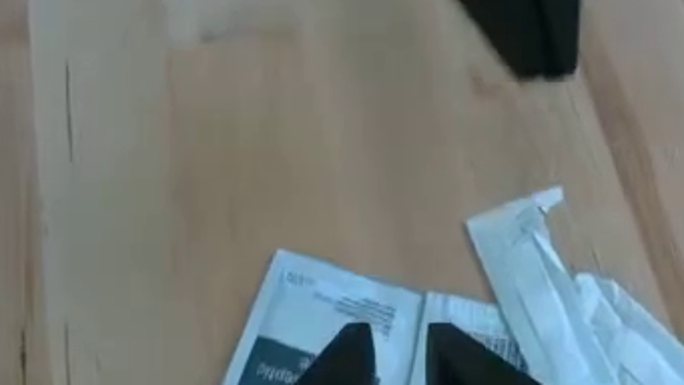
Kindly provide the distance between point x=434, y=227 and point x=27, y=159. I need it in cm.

12.8cm

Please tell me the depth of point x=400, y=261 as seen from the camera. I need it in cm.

Somewhere near 19.1cm.

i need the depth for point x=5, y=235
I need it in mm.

197mm from the camera.

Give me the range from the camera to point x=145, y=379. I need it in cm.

It's 18.0cm away.

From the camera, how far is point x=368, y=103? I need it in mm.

Approximately 212mm.

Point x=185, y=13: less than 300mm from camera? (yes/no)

Yes.

